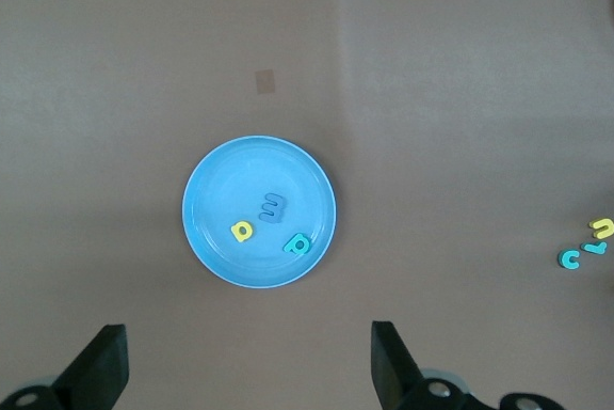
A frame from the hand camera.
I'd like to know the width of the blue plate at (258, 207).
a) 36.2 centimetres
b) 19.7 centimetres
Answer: b) 19.7 centimetres
